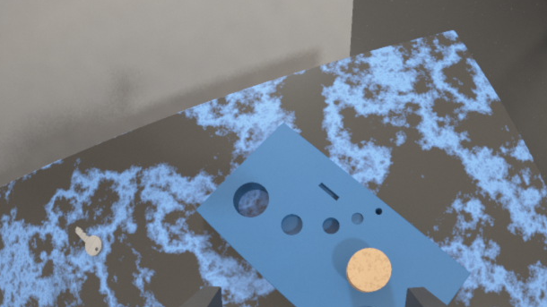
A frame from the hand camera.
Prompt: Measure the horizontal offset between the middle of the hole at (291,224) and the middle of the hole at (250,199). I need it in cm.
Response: 4.3 centimetres

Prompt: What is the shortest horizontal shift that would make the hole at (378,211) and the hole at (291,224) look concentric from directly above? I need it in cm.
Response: 7.5 centimetres

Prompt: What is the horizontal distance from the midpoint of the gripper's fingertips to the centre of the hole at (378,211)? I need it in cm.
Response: 9.2 centimetres

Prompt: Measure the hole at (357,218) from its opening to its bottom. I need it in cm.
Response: 0.4 centimetres

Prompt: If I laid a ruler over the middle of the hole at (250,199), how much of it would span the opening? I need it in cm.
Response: 3.2 centimetres

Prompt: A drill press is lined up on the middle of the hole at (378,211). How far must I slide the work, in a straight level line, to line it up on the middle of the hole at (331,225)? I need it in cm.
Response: 4.3 centimetres

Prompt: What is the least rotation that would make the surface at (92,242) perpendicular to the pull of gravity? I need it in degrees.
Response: 1°

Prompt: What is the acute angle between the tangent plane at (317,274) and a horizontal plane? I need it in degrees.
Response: 0°

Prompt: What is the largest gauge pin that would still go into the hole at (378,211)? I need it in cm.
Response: 0.6 centimetres

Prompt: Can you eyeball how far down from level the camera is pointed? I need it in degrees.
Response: 65°

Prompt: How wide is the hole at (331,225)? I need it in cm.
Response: 1.5 centimetres

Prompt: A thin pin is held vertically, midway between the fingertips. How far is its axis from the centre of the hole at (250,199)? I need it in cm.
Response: 10.8 centimetres

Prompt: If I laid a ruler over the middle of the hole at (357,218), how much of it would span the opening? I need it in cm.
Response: 1.0 centimetres

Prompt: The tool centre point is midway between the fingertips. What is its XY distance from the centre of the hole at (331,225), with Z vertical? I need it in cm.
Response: 6.6 centimetres

